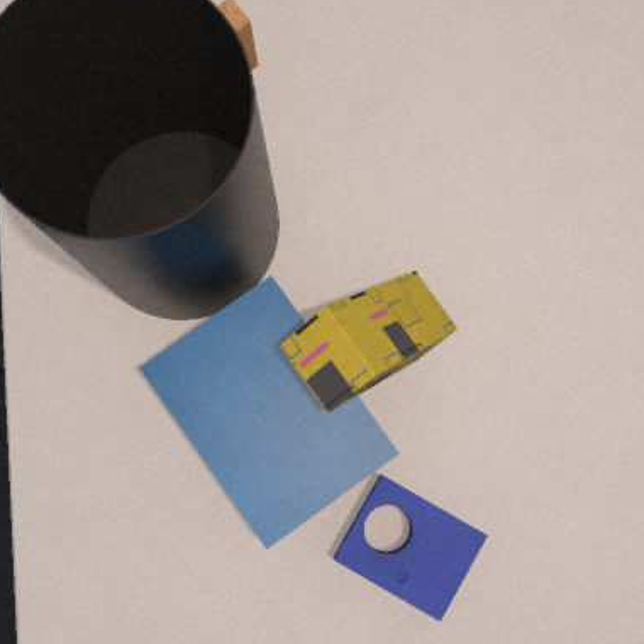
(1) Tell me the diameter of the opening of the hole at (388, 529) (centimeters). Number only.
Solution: 2.9
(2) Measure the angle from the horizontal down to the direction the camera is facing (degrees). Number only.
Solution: 81
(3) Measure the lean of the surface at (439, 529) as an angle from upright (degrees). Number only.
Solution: 90
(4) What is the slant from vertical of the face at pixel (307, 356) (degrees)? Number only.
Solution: 54
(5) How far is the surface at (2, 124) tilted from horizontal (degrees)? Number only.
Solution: 90
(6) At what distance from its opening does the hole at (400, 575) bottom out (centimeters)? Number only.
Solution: 0.5
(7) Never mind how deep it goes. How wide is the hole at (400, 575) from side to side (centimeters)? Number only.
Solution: 0.8
